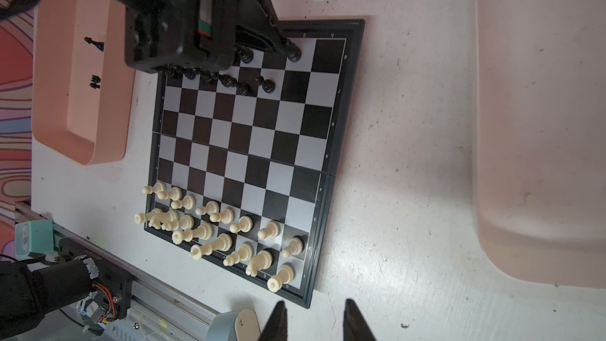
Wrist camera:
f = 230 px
Would it be wrong to say the gripper is to the left of the black chessman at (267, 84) in the wrist camera image?
Answer: yes
If the camera were rotated 180 degrees about its viewing axis, would the black chessman appear to the right of the gripper?
Answer: yes
